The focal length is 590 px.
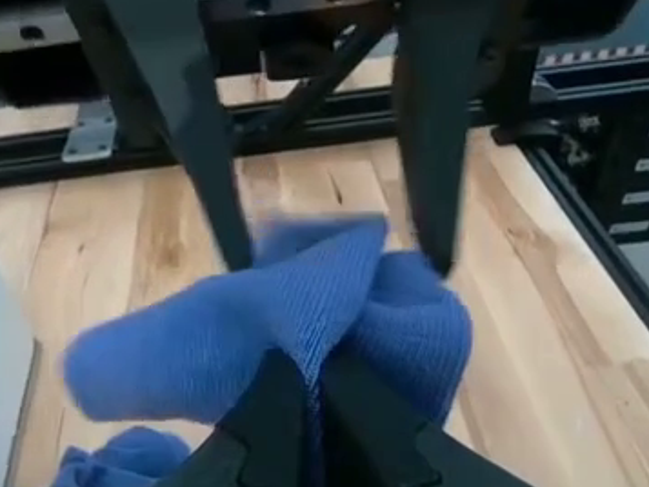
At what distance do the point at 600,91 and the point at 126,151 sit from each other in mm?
520

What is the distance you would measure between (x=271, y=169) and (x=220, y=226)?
49.2cm

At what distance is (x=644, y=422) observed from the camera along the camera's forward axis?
385 millimetres

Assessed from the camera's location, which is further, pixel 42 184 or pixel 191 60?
pixel 42 184

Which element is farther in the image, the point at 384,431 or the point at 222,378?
the point at 222,378

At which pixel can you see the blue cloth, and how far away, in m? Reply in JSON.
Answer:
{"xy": [311, 346], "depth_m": 0.100}

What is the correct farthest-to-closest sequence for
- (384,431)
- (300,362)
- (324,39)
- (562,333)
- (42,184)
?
(42,184), (562,333), (324,39), (300,362), (384,431)

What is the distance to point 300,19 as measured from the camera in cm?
16.1

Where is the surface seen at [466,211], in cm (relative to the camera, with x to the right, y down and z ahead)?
(12.8, -2.8, 56.0)

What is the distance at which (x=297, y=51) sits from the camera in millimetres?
166

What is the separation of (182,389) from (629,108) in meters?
0.700

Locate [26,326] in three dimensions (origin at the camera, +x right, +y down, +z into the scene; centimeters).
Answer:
(-23.0, 6.3, 42.8)

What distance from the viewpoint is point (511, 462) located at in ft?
1.195

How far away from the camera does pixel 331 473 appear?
83 mm

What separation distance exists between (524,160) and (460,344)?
0.550 meters

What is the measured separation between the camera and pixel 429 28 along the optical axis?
14.2cm

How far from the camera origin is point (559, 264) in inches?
19.71

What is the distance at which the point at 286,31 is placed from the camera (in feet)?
0.533
